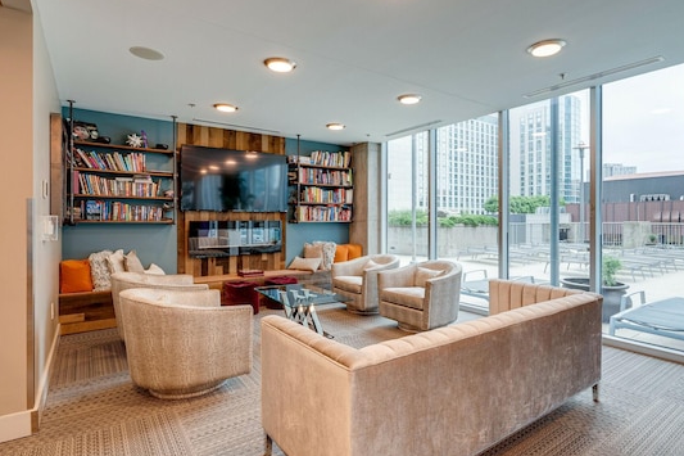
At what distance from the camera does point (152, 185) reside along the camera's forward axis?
5.31 m

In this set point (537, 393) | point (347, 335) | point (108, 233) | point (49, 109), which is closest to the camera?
point (537, 393)

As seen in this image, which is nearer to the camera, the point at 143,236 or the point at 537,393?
the point at 537,393

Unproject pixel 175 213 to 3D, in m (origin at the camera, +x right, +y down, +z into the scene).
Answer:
(-2.28, -0.20, 5.47)

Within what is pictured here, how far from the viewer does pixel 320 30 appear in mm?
2766

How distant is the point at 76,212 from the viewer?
15.8ft

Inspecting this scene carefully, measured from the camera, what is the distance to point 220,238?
5860 mm

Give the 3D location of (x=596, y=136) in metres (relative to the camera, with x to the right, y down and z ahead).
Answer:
(2.68, -0.96, 3.89)

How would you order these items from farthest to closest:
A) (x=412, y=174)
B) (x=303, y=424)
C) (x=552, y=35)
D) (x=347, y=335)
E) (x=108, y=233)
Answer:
(x=412, y=174), (x=108, y=233), (x=347, y=335), (x=552, y=35), (x=303, y=424)

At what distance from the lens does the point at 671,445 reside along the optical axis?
2.13m

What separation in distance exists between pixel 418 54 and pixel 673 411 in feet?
10.4

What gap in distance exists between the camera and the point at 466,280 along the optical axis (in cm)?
554

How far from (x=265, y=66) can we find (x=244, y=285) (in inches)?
113

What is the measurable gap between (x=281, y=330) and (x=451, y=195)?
444 centimetres

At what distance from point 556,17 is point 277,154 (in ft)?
14.9

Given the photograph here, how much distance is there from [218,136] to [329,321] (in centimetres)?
321

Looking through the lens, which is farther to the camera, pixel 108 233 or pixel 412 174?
pixel 412 174

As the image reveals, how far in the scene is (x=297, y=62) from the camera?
3357 mm

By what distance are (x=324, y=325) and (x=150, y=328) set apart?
2.19 metres

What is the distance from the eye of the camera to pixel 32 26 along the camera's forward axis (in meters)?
2.38

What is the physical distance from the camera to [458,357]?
5.69 ft

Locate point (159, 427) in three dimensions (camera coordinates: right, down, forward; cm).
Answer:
(-112, 123, 250)
